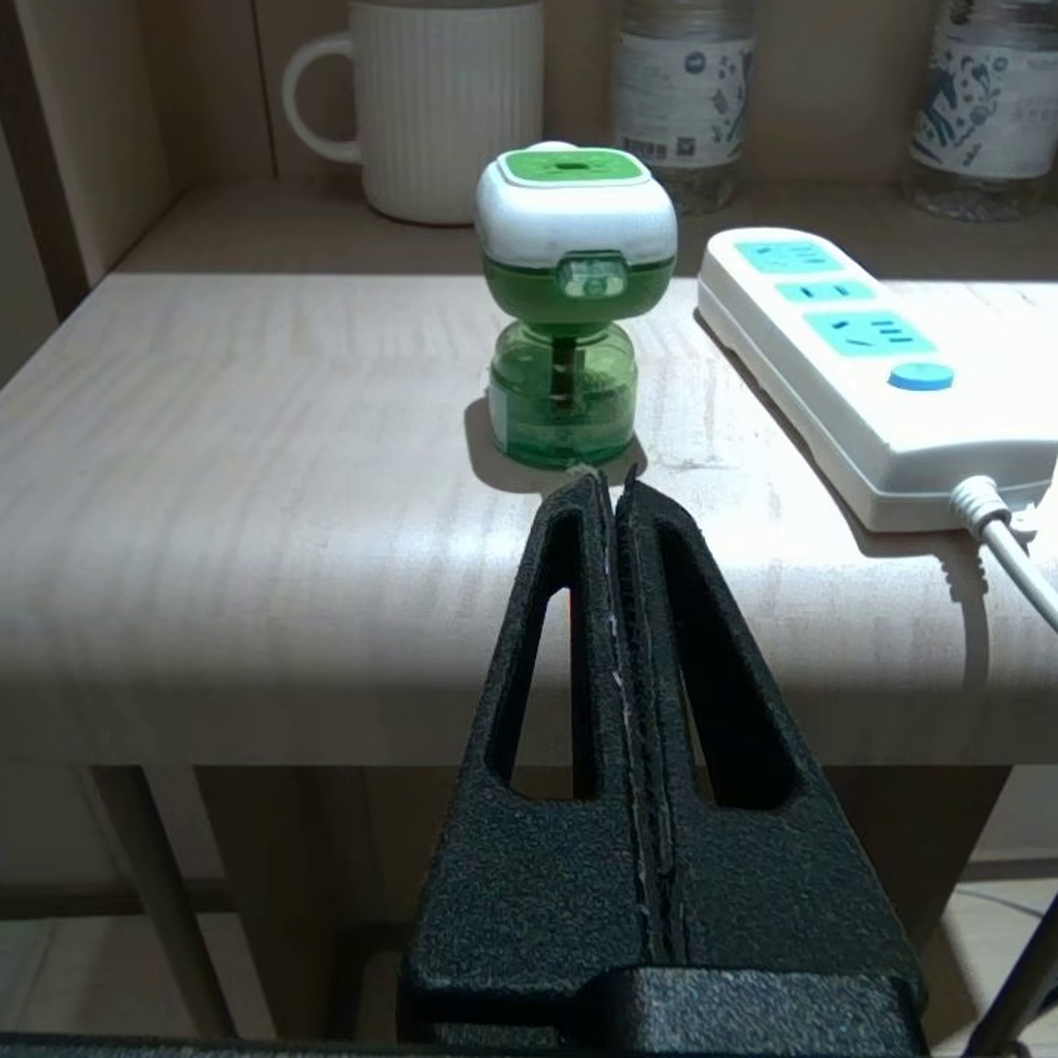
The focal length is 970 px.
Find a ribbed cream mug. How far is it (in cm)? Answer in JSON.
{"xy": [450, 53], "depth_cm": 42.4}
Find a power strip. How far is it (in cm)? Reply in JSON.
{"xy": [914, 420], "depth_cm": 25.9}
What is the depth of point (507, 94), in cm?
44.3
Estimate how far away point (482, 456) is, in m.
0.296
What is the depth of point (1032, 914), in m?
0.925
